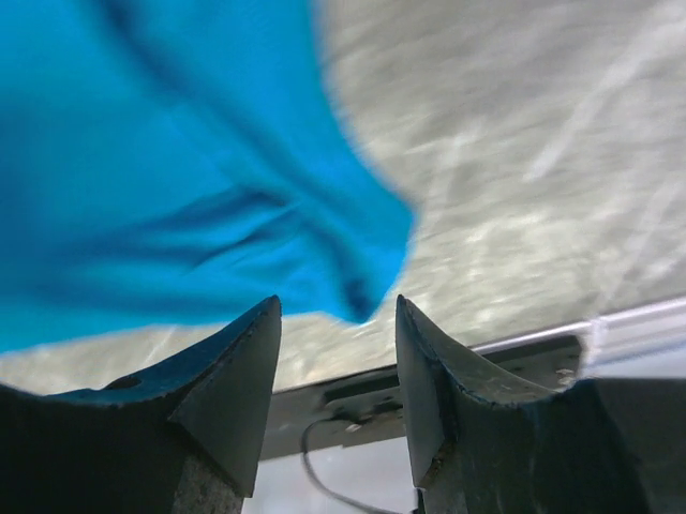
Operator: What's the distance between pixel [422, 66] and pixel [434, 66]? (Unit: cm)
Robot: 0.4cm
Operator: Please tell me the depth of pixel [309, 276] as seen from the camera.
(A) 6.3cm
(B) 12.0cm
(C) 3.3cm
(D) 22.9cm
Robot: D
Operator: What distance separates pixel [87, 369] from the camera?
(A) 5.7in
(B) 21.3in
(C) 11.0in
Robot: C
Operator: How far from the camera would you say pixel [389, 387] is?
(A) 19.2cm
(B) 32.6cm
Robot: B
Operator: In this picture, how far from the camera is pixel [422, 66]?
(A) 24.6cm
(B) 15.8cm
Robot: B
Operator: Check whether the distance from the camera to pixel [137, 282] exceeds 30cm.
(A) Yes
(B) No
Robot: B
